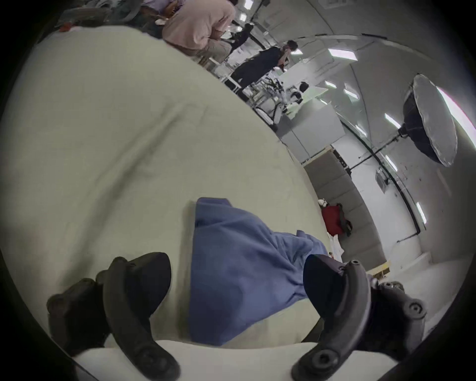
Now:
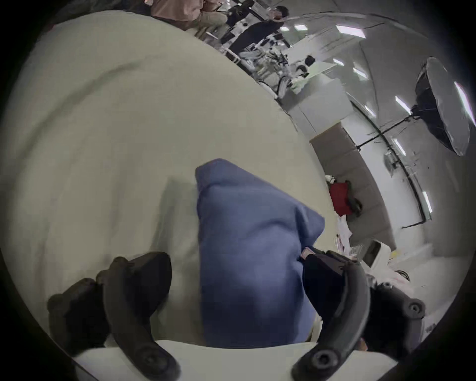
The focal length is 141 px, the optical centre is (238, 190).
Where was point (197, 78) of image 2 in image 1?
[225, 128]
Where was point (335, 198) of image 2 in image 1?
[327, 220]
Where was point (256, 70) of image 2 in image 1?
[252, 95]
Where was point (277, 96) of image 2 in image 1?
[272, 122]
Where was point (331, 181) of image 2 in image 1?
[323, 204]
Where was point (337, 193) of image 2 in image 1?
[329, 215]
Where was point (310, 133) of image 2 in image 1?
[303, 156]
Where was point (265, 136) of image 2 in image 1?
[273, 176]
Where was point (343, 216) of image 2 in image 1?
[335, 235]
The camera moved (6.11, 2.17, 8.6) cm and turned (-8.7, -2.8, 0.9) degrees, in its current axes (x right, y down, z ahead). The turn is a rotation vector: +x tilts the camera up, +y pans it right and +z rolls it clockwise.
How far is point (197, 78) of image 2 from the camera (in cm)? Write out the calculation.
In image 1: (225, 128)
Lens distortion: too large to triangulate
Depth by eye ≈ 21.0 cm
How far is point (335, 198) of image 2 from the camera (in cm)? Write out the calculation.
In image 1: (327, 220)
Lens distortion: too large to triangulate
Depth by eye ≈ 75.2 cm
